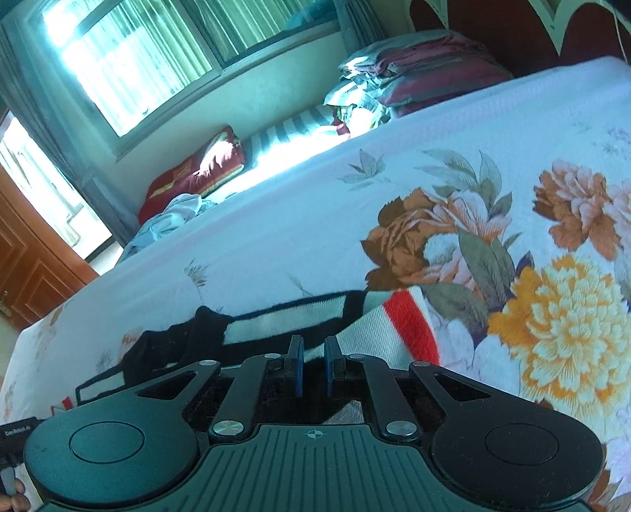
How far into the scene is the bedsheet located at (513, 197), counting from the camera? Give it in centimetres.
Close to 21.1 centimetres.
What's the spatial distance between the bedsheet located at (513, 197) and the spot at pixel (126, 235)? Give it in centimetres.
Estimated: 207.3 centimetres.
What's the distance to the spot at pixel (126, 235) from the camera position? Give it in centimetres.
168.1 centimetres or so.
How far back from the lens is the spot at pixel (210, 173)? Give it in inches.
That's 48.0 inches.
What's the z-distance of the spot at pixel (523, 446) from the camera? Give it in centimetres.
4.2 centimetres, roughly.
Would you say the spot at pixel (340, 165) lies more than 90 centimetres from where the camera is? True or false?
false
